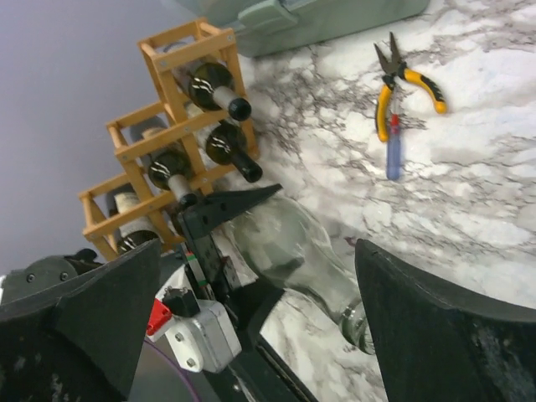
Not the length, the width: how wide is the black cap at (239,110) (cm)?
Approximately 2.8cm.

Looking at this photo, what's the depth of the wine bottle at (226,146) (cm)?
It's 54.3cm away.

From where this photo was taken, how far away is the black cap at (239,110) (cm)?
Around 42.0cm.

